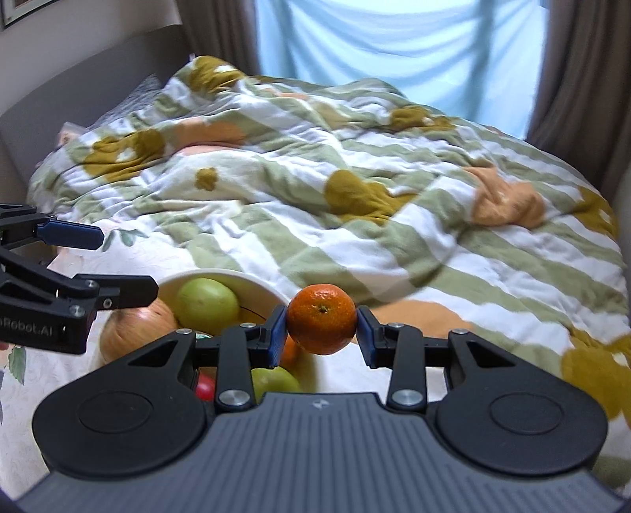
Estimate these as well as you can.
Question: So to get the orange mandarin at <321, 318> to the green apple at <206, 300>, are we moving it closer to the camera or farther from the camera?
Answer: farther

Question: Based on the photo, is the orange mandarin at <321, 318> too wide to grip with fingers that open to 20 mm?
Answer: yes

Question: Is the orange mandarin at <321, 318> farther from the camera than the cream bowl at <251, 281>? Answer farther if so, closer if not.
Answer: closer

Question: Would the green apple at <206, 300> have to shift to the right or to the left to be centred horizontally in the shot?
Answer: right

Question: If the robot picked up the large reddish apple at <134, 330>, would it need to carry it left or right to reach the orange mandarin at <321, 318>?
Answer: right

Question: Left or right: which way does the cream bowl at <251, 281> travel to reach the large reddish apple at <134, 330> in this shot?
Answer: left

